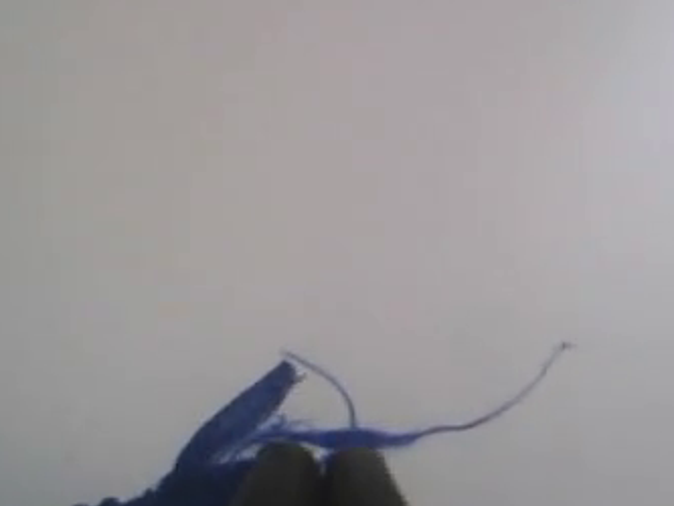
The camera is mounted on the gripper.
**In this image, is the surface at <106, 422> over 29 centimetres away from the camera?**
no

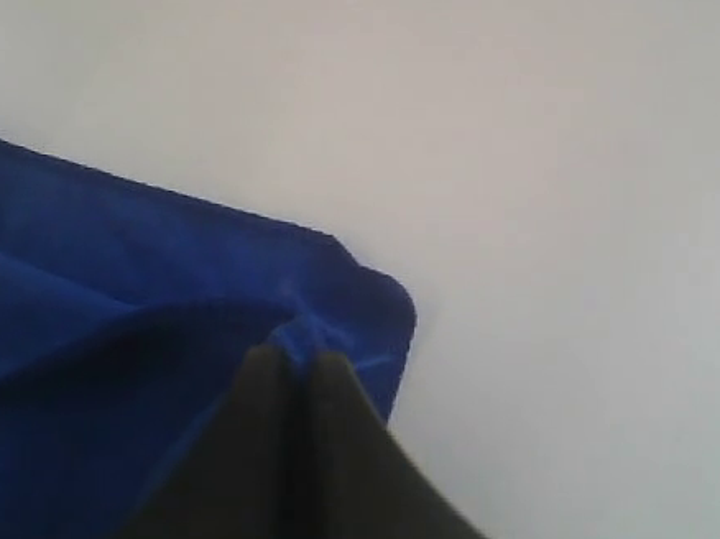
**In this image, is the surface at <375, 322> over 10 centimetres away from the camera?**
yes

